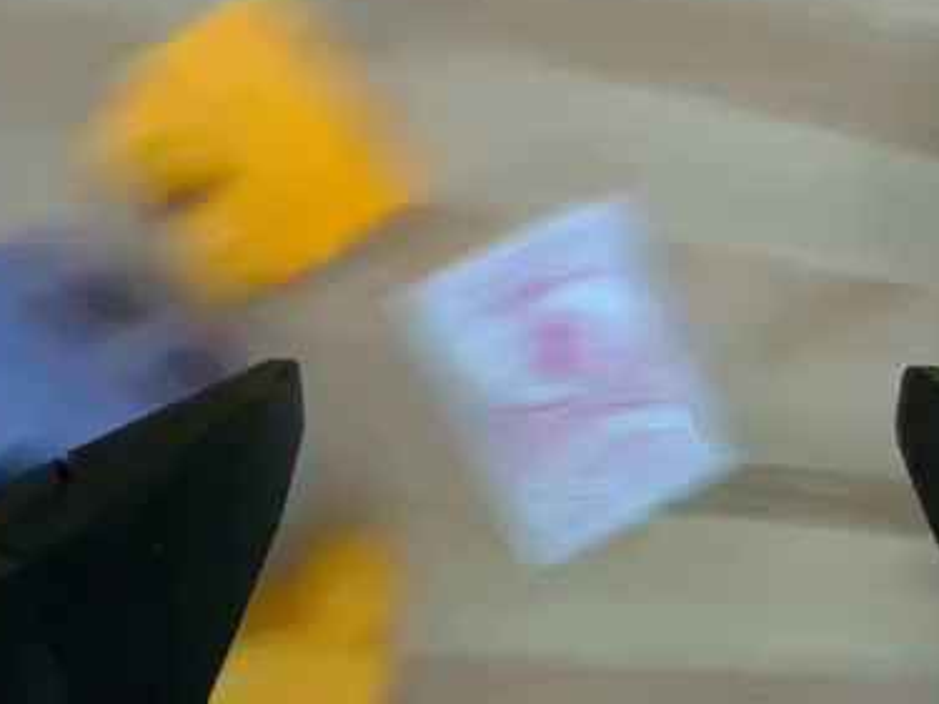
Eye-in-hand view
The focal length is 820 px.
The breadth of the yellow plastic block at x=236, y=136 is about 0.060 metres.
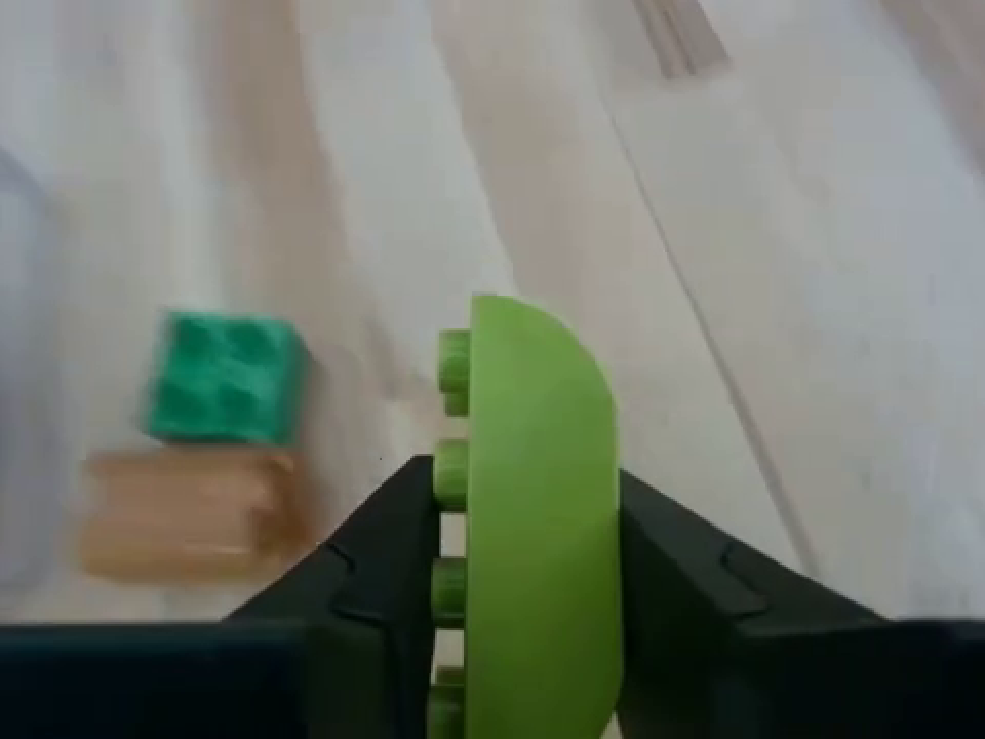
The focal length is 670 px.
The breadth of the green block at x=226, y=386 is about 0.034 metres.
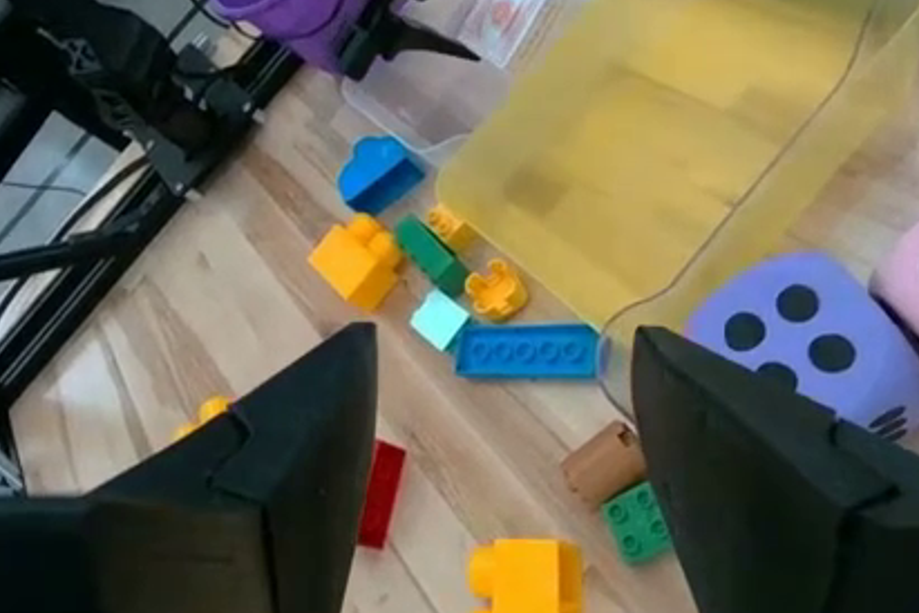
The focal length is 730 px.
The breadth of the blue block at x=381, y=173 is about 0.063 metres.
